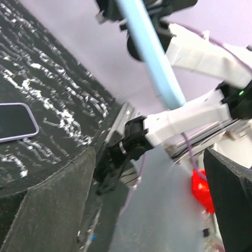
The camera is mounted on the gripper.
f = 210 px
**From the wrist camera, does the phone at (8, 122) show up left or right of the gripper? Reply in plain English.**
Going by the photo, left.

**What advance is still needed to bring the fingertips level with the phone at (8, 122)? Roughly is fine. Reply in plain English.**
Roughly 18 centimetres ahead of the tips.

